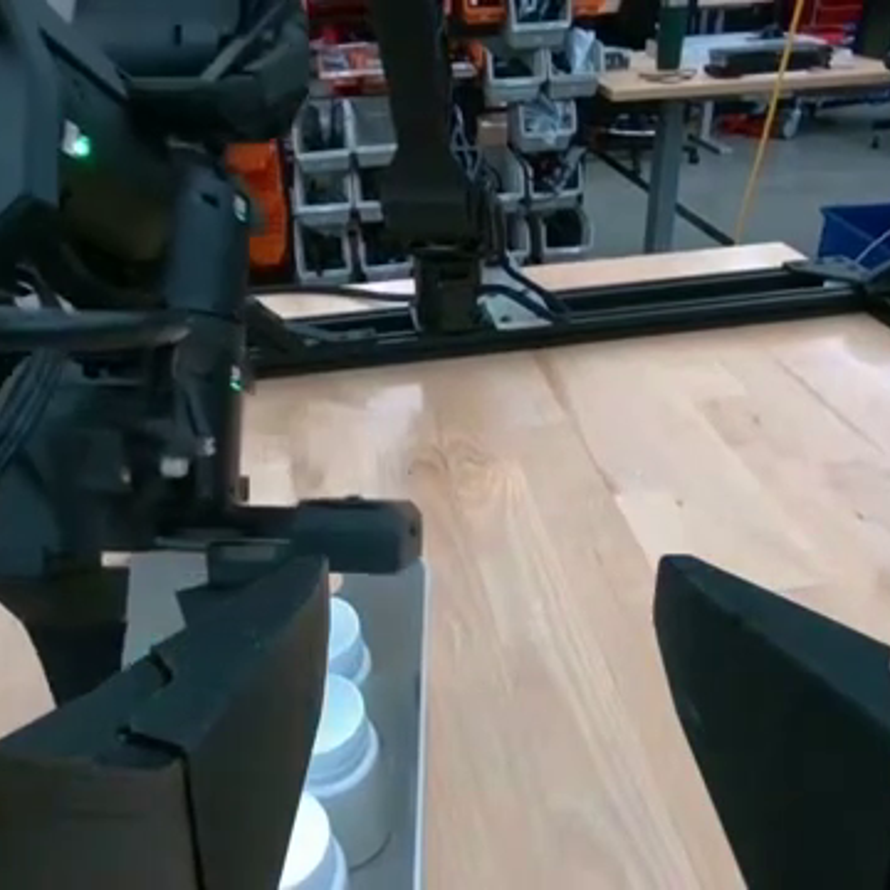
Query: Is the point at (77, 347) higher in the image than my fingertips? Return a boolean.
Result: true
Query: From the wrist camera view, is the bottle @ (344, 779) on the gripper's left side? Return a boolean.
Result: true
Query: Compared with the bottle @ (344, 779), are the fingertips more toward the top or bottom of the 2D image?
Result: top
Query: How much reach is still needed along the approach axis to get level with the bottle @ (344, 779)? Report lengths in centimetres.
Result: approximately 12.2 centimetres
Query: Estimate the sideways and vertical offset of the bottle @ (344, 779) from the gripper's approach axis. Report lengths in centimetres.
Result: left: 3.4 centimetres, down: 15.0 centimetres
